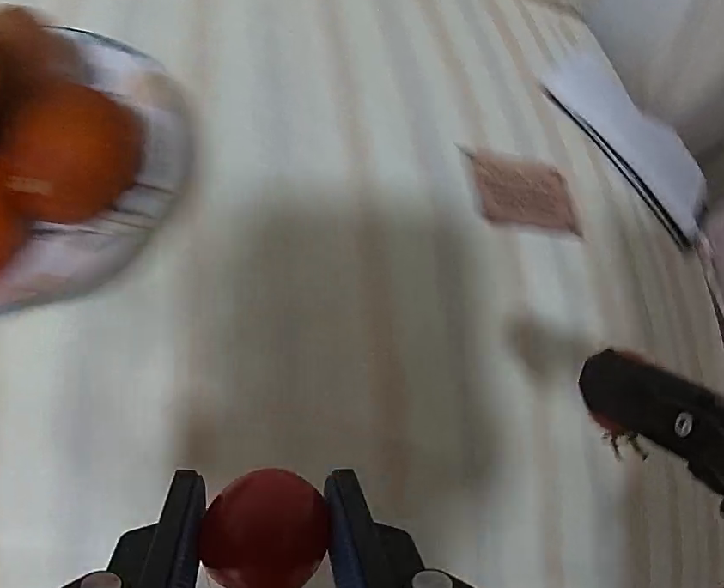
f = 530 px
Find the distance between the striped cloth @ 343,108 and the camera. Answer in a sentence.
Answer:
The camera is 28.8cm from the striped cloth @ 343,108.
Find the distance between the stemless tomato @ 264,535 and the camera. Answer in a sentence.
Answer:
The camera is 10.0cm from the stemless tomato @ 264,535.
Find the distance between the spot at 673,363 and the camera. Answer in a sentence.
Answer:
The camera is 30.3cm from the spot at 673,363.
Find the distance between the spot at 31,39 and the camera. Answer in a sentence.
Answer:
The camera is 16.5cm from the spot at 31,39.
